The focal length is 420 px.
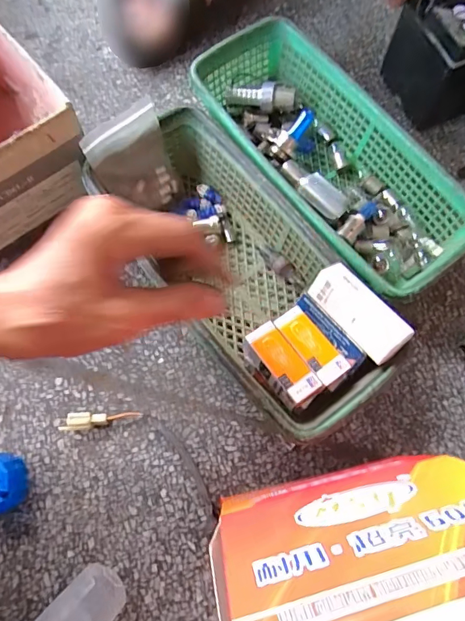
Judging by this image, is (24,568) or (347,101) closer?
(24,568)

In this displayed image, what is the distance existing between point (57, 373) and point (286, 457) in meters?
0.212

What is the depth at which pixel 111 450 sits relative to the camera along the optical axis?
1.150 ft

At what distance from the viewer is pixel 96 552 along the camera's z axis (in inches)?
12.81

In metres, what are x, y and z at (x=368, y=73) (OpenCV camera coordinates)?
(0.158, -0.272, 0.499)

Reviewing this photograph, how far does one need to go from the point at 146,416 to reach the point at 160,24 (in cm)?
43.0

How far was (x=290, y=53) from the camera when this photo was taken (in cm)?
45.4

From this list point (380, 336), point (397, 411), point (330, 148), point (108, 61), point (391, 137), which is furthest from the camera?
point (108, 61)

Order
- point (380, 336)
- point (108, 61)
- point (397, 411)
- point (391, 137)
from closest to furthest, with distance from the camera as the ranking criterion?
point (380, 336)
point (397, 411)
point (391, 137)
point (108, 61)

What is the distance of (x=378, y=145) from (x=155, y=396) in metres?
0.323

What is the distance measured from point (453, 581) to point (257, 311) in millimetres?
265

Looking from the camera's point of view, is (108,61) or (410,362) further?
(108,61)

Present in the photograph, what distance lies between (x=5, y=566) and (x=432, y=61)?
1.910ft

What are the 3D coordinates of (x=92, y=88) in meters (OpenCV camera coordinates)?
(-0.153, -0.243, 0.482)

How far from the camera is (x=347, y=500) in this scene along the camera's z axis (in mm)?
215

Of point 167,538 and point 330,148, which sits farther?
point 330,148

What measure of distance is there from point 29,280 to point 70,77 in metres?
0.385

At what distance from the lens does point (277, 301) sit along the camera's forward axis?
39.4 centimetres

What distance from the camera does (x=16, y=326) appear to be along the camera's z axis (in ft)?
0.652

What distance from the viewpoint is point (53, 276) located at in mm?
201

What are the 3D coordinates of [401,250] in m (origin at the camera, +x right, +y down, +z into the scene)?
(0.162, -0.056, 0.406)

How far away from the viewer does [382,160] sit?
1.403 feet

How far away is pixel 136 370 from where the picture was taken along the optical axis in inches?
14.70
